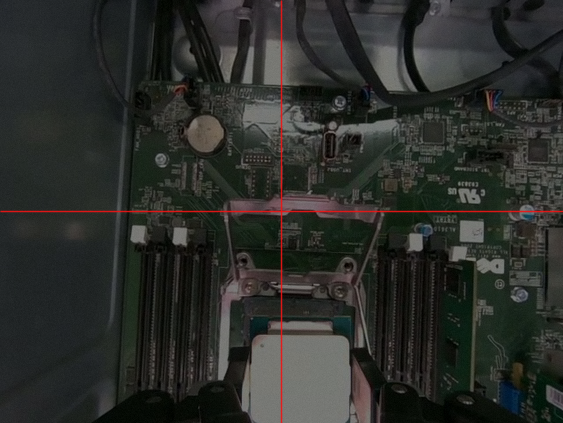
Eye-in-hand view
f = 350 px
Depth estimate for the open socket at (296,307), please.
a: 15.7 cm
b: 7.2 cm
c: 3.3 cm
a
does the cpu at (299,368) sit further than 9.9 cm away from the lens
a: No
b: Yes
b
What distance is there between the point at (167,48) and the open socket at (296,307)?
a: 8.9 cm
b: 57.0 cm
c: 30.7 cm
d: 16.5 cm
d
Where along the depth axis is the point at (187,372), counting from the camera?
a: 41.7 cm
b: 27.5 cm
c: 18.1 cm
c
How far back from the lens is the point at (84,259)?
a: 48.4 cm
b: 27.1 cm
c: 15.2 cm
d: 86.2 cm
c
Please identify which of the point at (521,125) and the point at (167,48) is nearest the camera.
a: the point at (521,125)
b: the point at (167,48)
a
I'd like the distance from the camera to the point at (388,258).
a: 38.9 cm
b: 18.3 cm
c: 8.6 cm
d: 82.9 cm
b
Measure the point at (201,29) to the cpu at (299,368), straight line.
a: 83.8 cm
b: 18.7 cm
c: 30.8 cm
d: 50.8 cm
b
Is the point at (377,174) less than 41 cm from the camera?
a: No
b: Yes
b
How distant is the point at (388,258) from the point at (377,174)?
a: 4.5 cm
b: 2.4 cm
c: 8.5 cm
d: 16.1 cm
a
